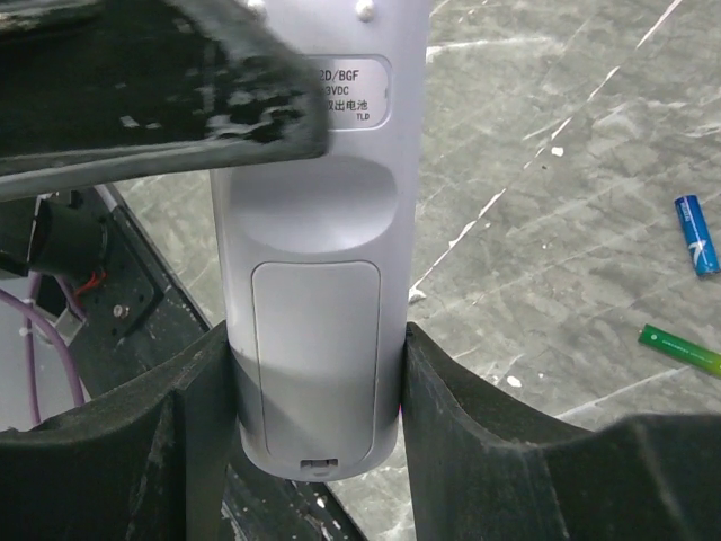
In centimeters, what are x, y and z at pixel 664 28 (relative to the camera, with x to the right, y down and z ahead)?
(18.0, -14.3, 29.5)

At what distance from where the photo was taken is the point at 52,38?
0.220 ft

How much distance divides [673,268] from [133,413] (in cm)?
28.1

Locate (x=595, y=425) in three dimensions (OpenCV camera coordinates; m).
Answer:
(0.126, 0.083, 0.268)

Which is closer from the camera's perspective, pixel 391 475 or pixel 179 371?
pixel 179 371

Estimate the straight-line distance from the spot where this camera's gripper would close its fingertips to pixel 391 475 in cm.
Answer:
19.3

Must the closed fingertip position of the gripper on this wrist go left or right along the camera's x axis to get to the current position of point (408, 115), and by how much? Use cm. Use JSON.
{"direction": "right", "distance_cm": 2.2}

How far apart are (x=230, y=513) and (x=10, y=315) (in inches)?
12.99

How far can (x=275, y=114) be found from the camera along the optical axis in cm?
7.2

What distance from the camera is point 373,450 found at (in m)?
0.124

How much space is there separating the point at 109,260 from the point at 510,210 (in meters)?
0.347

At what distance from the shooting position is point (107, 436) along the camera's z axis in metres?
0.060

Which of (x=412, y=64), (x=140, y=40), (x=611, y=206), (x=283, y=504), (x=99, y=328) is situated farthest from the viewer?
(x=99, y=328)

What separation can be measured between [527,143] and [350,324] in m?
0.249

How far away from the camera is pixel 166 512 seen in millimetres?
76

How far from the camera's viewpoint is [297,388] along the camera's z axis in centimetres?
11.4

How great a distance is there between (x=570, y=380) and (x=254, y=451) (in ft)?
0.688

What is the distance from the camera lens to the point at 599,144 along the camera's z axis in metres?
0.296

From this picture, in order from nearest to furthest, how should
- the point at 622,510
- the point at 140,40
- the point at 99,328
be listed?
1. the point at 622,510
2. the point at 140,40
3. the point at 99,328

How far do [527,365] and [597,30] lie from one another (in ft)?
0.698

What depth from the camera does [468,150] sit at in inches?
12.91

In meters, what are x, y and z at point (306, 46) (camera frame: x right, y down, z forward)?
(-0.009, -0.038, 0.082)

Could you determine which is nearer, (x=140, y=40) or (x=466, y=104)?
(x=140, y=40)

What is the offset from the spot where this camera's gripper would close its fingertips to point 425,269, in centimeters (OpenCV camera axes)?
(5.5, -1.8, 17.5)

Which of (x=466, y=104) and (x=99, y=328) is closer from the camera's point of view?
(x=466, y=104)

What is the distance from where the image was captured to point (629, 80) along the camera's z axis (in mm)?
297

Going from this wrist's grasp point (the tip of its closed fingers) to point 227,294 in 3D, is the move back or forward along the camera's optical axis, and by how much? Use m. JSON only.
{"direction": "back", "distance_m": 0.039}
